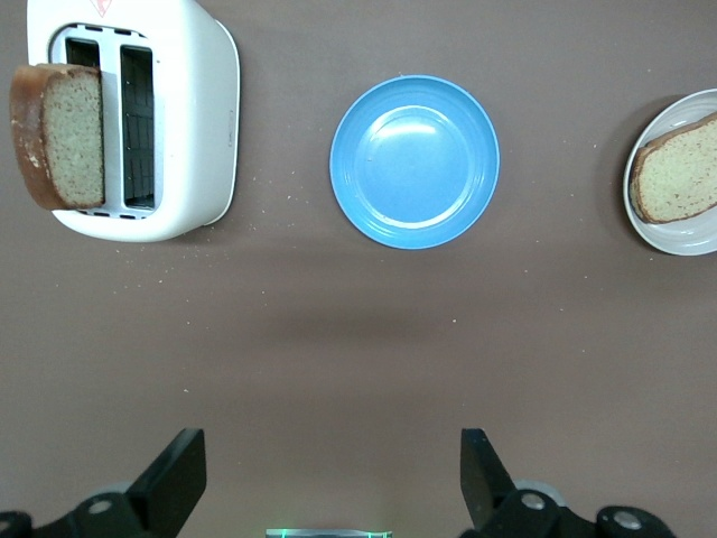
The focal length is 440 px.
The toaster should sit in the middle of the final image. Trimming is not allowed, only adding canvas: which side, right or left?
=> left
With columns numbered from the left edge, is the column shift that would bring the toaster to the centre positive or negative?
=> positive
